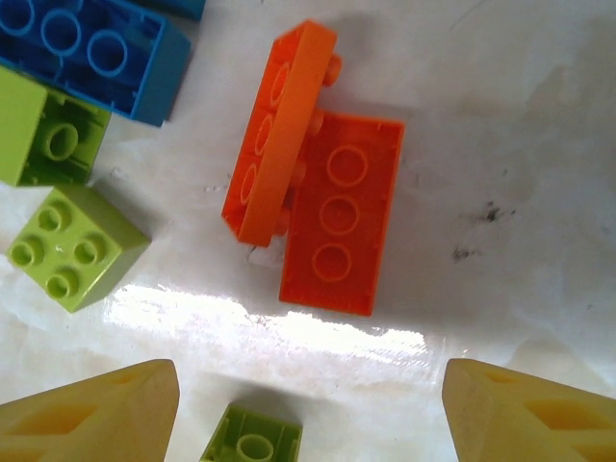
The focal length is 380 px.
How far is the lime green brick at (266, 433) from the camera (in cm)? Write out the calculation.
True size ≈ 3.3 cm
Edges: (215, 433), (301, 433)
Size in pixels = 301 − 215 = 86 px
Distance from the camera = focal length × true size ÷ size in pixels = 380 × 3.3 ÷ 86 = 14.6 cm
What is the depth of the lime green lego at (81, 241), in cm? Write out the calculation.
True size ≈ 3.6 cm
Edges: (43, 287), (111, 205)
Size in pixels = √((111 − 43)² + (287 − 205)²) = 107 px
Distance from the camera = focal length × true size ÷ size in pixels = 380 × 3.6 ÷ 107 = 12.8 cm
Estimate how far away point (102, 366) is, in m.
0.153
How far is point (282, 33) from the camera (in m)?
0.129
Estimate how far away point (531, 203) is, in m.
0.129
